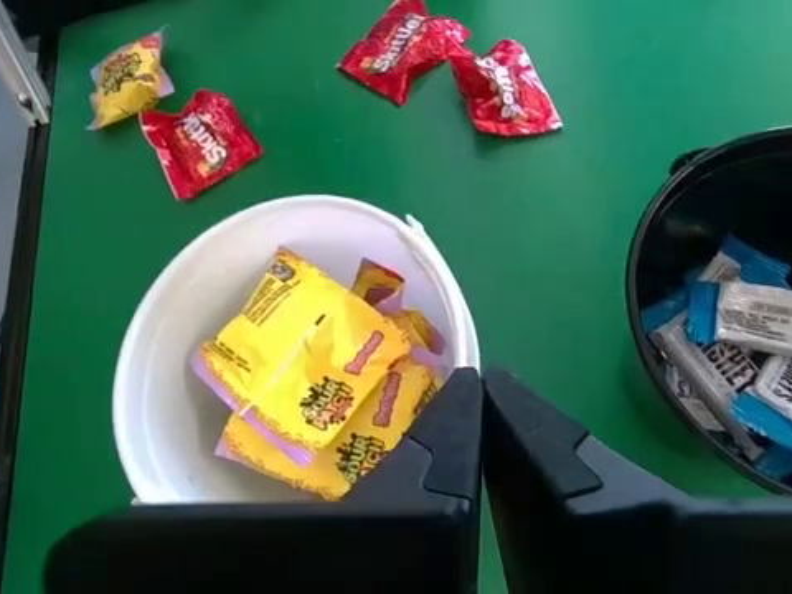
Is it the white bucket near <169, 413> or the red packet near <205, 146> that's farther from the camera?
the red packet
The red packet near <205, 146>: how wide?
2.6 inches
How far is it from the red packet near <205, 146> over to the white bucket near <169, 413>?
9.2 inches
